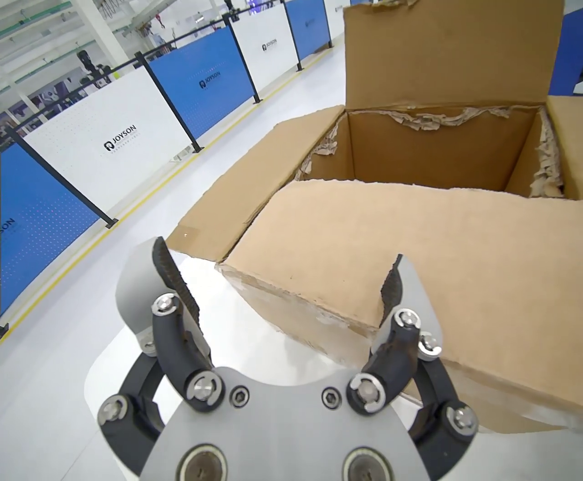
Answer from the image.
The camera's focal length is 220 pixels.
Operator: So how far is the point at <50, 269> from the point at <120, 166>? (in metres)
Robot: 1.25 m
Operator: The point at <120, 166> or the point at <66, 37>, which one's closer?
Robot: The point at <120, 166>
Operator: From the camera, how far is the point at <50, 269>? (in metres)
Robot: 2.03 m
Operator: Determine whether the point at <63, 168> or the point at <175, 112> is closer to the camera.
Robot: The point at <63, 168>
